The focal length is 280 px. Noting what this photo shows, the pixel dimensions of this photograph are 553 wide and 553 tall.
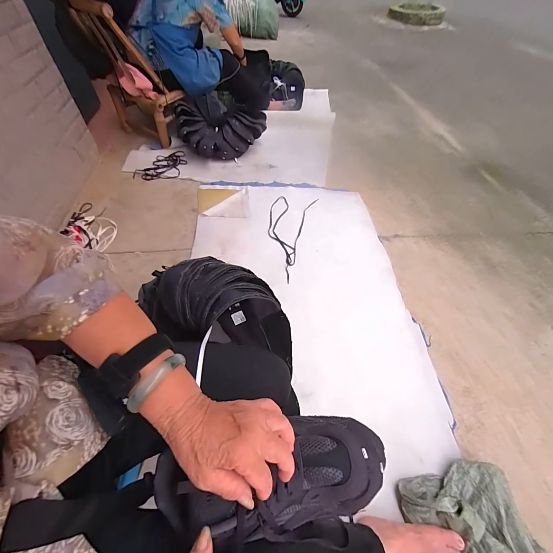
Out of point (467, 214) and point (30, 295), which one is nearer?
point (30, 295)

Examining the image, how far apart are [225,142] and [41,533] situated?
146.4cm

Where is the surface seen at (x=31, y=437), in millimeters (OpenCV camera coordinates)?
(-219, 144, 247)

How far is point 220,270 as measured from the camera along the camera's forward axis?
57.4 centimetres

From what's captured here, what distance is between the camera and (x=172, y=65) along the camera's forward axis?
1252mm

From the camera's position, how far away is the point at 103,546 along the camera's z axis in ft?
0.885

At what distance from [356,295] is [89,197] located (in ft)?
3.921

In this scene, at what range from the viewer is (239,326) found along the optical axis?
0.617 metres

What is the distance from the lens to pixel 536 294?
1.055m

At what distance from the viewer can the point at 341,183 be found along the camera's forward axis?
1343mm

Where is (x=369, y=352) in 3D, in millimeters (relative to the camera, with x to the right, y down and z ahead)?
(286, 232, 848)

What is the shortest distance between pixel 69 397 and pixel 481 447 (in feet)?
2.940

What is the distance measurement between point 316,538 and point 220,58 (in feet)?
6.023

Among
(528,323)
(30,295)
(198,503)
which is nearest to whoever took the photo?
(30,295)

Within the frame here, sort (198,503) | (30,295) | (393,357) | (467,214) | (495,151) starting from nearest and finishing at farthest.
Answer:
(30,295) → (198,503) → (393,357) → (467,214) → (495,151)

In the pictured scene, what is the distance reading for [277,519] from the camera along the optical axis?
310 mm

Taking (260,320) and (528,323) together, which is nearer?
(260,320)

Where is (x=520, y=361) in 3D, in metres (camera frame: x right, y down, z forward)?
(0.764, 0.267, 0.868)

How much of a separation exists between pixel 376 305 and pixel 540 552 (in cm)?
63.4

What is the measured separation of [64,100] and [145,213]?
1.791ft

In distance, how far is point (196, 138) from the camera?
133.6 cm

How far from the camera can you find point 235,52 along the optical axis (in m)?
1.528
